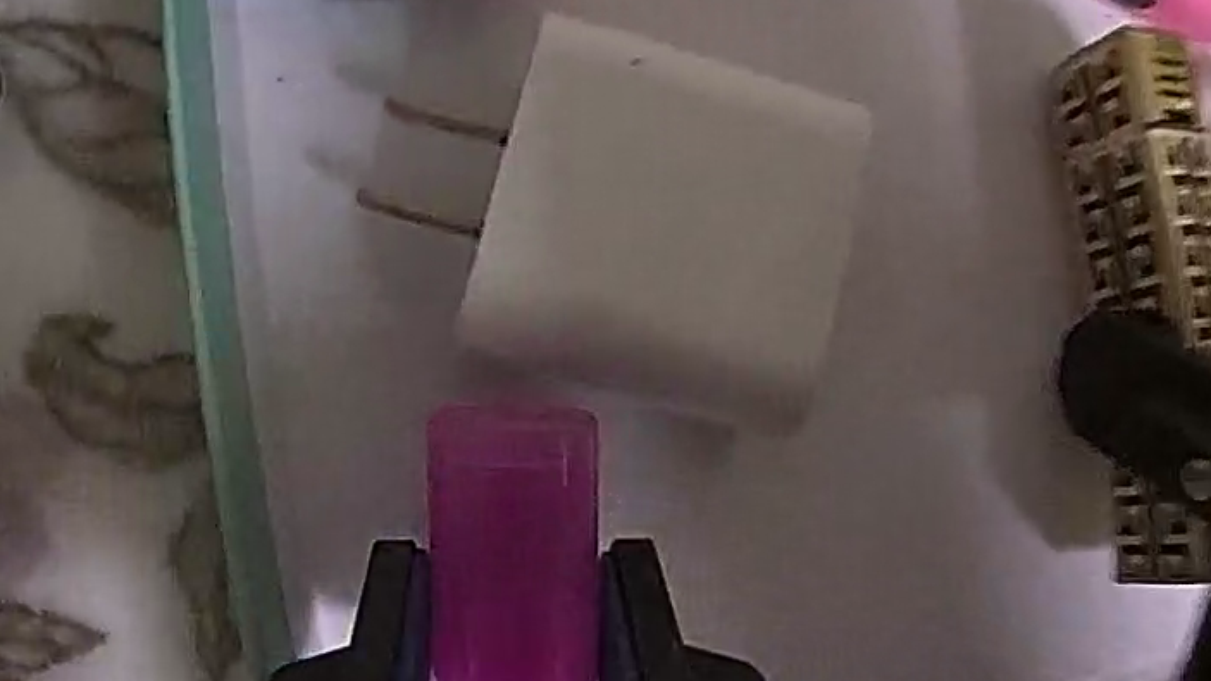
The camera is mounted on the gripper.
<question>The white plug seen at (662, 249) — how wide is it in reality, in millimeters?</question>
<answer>approx. 41 millimeters</answer>
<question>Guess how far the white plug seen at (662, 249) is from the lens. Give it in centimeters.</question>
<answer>approx. 11.6 centimeters</answer>
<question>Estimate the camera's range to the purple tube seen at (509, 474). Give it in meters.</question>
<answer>approx. 0.114 meters</answer>
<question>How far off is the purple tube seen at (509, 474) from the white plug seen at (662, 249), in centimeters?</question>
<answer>approx. 3.0 centimeters</answer>
